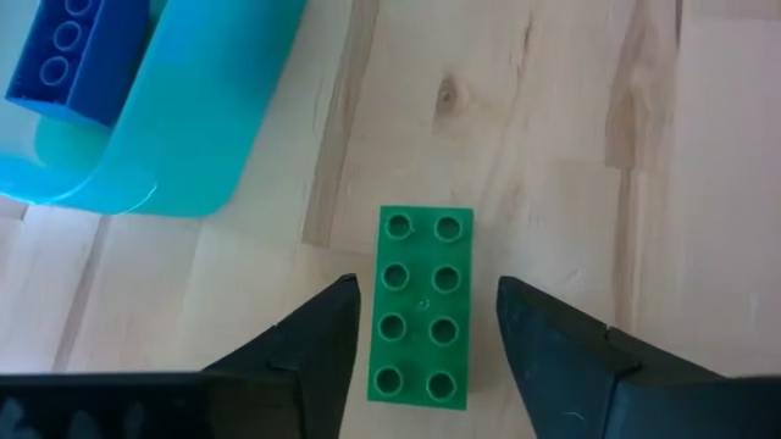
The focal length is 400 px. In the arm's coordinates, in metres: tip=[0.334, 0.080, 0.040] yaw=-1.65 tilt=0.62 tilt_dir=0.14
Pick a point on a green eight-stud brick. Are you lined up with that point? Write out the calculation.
Green eight-stud brick: at (419, 361)
Spot straight below the gripper: (433, 295)
Error right in the image ~ -0.004 m
Error up in the image ~ -0.019 m
Image right, in the arm's axes = (cos(yaw), sin(yaw)) = (cos(-1.65), sin(-1.65)) = (-0.079, -0.997)
Image up, in the arm's axes = (-sin(yaw), cos(yaw)) = (0.997, -0.079)
Move = error right * image right + error up * image up = -0.004 * (-0.079, -0.997) + (-0.019) * (0.997, -0.079) = (-0.019, 0.005) m
Goal = tip + move = (0.334, 0.080) + (-0.019, 0.005) = (0.315, 0.085) m
Distance to move = sqrt((-0.019)**2 + 0.005**2) = 0.01965 m
Lined up (within 0.02 m)? 0.01965 < 0.02, so yes
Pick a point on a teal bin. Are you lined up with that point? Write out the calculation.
Teal bin: at (159, 166)
Spot straight below the gripper: (433, 295)
Error right in the image ~ -0.077 m
Error up in the image ~ 0.036 m
Image right, in the arm's axes = (cos(yaw), sin(yaw)) = (cos(-1.65), sin(-1.65)) = (-0.079, -0.997)
Image up, in the arm's axes = (-sin(yaw), cos(yaw)) = (0.997, -0.079)
Move = error right * image right + error up * image up = -0.077 * (-0.079, -0.997) + 0.036 * (0.997, -0.079) = (0.042, 0.074) m
Goal = tip + move = (0.334, 0.080) + (0.042, 0.074) = (0.376, 0.154) m
Distance to move = sqrt(0.042**2 + 0.074**2) = 0.085 m
Lined up (within 0.02 m)? 0.085 >= 0.02, so no
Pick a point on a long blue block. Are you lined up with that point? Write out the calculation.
Long blue block: at (71, 81)
Spot straight below the gripper: (433, 295)
Error right in the image ~ -0.141 m
Error up in the image ~ 0.085 m
Image right, in the arm's axes = (cos(yaw), sin(yaw)) = (cos(-1.65), sin(-1.65)) = (-0.079, -0.997)
Image up, in the arm's axes = (-sin(yaw), cos(yaw)) = (0.997, -0.079)
Move = error right * image right + error up * image up = -0.141 * (-0.079, -0.997) + 0.085 * (0.997, -0.079) = (0.096, 0.134) m
Goal = tip + move = (0.334, 0.080) + (0.096, 0.134) = (0.430, 0.214) m
Distance to move = sqrt(0.096**2 + 0.134**2) = 0.165 m
Lined up (within 0.02 m)? 0.165 >= 0.02, so no
